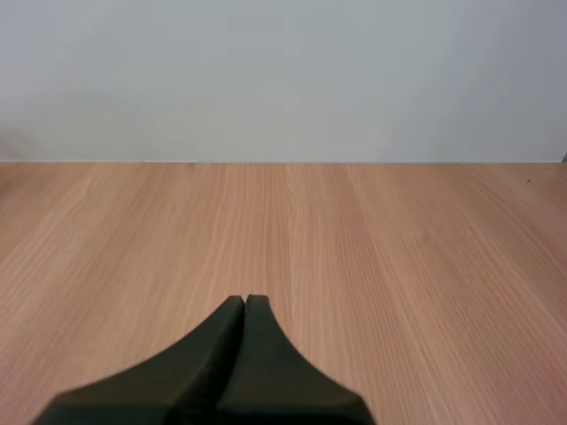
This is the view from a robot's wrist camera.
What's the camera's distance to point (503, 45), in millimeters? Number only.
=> 405
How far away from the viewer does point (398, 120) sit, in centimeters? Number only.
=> 45.9
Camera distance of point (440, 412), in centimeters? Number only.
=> 21.1
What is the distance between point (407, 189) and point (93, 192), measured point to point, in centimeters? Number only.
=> 38.8
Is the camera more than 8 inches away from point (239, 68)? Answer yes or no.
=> yes
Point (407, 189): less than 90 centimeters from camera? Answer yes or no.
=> yes
